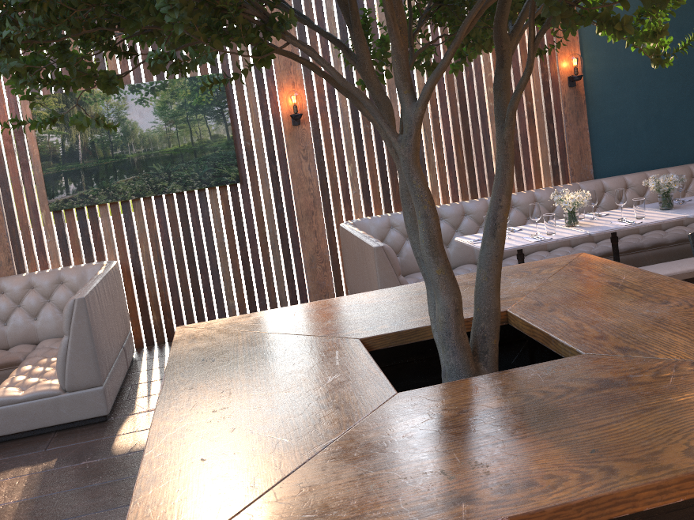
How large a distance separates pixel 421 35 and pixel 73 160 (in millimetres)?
4207

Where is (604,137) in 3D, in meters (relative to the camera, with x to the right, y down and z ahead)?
(2.59, -1.24, 6.95)

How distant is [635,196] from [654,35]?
473cm

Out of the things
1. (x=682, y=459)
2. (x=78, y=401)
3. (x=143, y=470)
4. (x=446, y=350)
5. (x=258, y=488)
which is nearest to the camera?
(x=682, y=459)

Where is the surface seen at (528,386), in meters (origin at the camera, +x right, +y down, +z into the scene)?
(0.44, 0.31, 1.73)

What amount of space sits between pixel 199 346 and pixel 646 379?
58.1 inches

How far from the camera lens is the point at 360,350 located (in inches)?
86.3

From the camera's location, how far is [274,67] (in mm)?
6231

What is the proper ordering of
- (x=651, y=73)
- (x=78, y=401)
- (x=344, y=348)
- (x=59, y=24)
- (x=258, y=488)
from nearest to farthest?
(x=258, y=488), (x=59, y=24), (x=344, y=348), (x=78, y=401), (x=651, y=73)

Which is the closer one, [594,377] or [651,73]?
[594,377]

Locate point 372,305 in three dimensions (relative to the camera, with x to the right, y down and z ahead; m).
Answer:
(0.10, 0.17, 2.71)

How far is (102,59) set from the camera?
5.98 meters

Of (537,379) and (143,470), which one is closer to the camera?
(143,470)

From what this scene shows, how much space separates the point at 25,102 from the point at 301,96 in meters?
2.37

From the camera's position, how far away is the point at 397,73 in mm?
1803

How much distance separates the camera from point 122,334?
5598 millimetres

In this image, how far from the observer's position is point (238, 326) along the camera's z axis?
2.69 meters

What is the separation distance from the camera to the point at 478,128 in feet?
21.9

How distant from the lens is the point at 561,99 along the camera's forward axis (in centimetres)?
676

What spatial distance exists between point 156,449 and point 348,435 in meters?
0.46

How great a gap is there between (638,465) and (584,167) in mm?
6035

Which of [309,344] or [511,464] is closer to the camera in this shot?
[511,464]

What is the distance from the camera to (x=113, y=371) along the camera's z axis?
507 centimetres
